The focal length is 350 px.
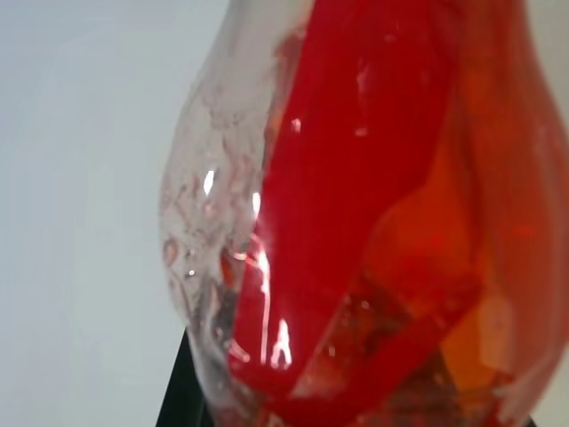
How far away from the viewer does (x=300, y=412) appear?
6.2cm

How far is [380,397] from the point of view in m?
0.07

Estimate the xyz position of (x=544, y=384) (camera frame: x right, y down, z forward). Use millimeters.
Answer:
(121, 79, 162)

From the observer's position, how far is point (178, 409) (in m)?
0.06

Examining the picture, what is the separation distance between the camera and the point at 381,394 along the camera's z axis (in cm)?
6.8

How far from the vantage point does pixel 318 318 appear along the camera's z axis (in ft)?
0.26

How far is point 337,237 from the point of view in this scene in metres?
0.14

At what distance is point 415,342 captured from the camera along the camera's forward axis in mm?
85

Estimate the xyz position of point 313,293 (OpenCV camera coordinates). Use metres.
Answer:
(0.008, 0.022, 0.099)

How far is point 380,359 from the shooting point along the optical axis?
0.07 m

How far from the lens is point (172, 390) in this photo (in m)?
0.07
